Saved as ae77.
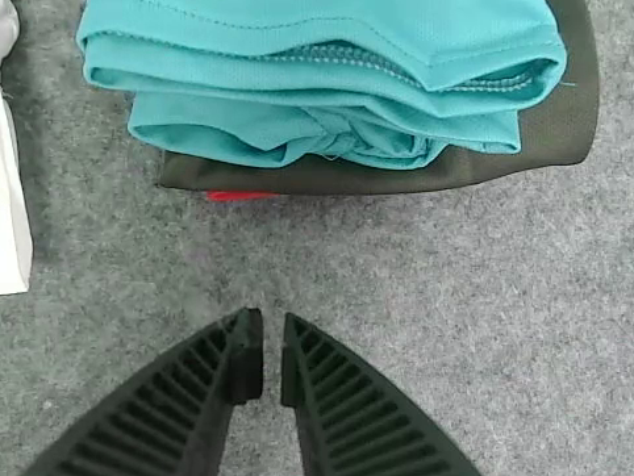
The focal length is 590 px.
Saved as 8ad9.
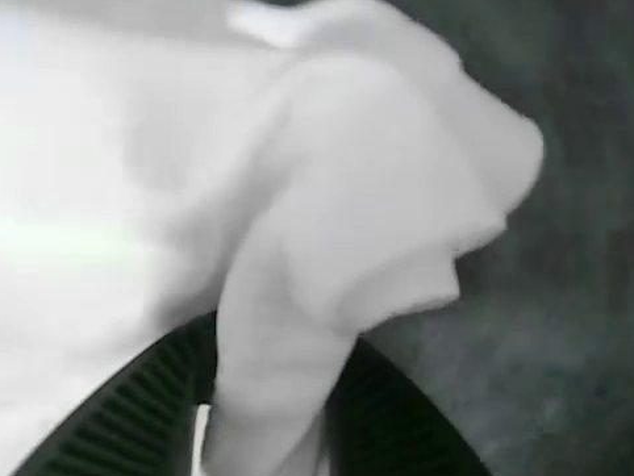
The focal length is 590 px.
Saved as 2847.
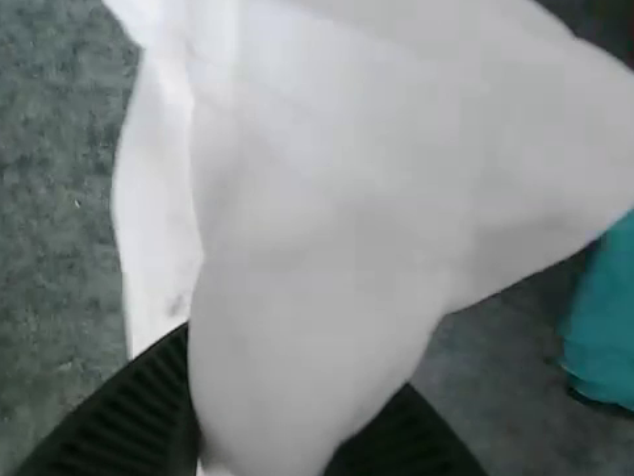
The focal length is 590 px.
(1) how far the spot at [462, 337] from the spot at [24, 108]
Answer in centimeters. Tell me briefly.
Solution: My estimate is 18.1 centimetres.
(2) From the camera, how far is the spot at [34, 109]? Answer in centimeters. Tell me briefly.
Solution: It's roughly 21.0 centimetres from the lens.
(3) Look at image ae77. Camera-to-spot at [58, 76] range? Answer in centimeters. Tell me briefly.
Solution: It's roughly 21.9 centimetres from the lens.
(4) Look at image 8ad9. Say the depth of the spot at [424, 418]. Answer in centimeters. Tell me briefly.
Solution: Roughly 9.9 centimetres from the viewpoint.
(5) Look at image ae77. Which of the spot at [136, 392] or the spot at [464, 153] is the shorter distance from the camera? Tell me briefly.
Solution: Should be the spot at [136, 392].
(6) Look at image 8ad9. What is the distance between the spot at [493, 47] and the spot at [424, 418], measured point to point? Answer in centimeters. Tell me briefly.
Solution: 6.5 centimetres or so.
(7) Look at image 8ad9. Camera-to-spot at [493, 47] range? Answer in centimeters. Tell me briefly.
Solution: Estimated at 10.4 centimetres.
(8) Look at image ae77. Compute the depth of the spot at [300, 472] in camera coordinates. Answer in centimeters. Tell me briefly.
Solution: 22.6 centimetres or so.
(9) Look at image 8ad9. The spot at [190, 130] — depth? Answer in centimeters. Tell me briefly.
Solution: About 10.3 centimetres.
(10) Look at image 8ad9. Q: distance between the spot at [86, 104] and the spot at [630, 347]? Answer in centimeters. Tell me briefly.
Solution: Around 11.9 centimetres, point to point.
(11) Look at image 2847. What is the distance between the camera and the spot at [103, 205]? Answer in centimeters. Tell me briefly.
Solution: 21.9 centimetres.
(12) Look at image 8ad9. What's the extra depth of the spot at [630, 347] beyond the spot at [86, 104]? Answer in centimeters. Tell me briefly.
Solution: Estimated 2.8 centimetres.
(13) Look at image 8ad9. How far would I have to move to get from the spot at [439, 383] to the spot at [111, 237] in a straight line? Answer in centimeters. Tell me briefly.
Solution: Close to 7.7 centimetres.
